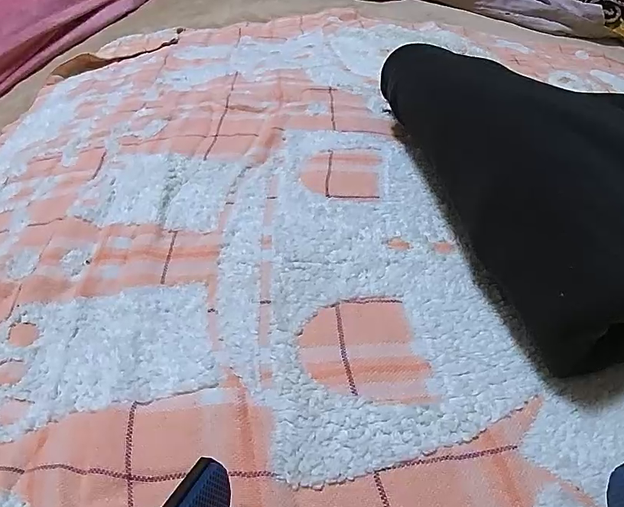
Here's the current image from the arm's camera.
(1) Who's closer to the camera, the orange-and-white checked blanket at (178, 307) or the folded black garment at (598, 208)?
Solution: folded black garment
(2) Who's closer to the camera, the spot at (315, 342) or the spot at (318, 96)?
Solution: spot at (315, 342)
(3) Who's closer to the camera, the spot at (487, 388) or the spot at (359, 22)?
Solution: spot at (487, 388)
